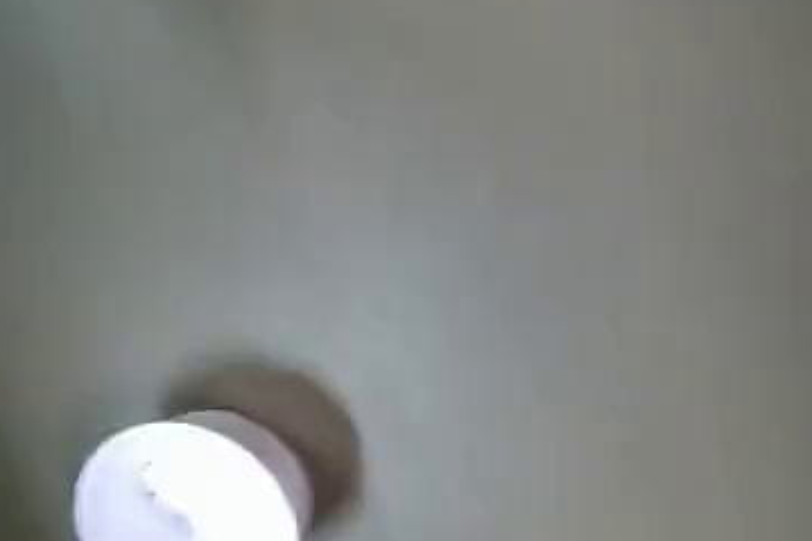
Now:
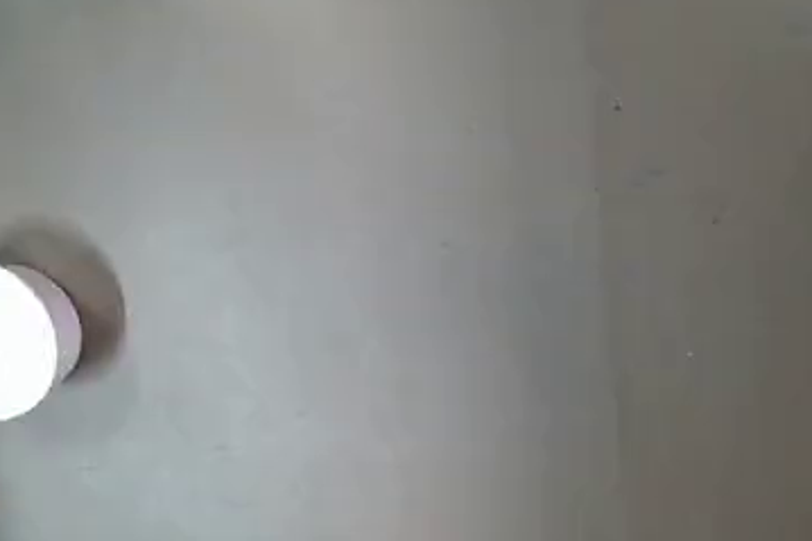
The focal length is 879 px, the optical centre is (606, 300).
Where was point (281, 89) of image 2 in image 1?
[552, 102]
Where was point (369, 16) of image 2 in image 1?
out of view
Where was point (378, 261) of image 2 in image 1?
[727, 328]
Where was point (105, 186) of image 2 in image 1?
[311, 286]
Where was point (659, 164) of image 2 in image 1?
out of view
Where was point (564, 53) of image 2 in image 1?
out of view
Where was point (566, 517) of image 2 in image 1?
out of view
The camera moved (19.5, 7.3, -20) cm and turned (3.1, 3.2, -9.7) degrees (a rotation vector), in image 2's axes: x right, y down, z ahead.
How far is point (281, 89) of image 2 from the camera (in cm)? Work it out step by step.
Same point in image 1: (552, 102)
Lens distortion: small
Corrected for the turn = (552, 102) rotated by (-3.1, -3.2, 9.7) degrees = (534, 140)
Shift in x = 534 - 281 = 253 px
Pixels from centre = 534 - 606 = -72 px
Depth = (focal length * move right - pixels from centre * move ahead) / shift = (879 * 19.5 - (-72) * (-20)) / 253 = (17140.5 - 1440) / 253 = 15700.5 / 253 = 62.1 cm
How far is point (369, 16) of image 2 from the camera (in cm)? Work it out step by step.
Same point in image 1: out of view, so can't triangulate
Estimated depth ~ 60.0 cm
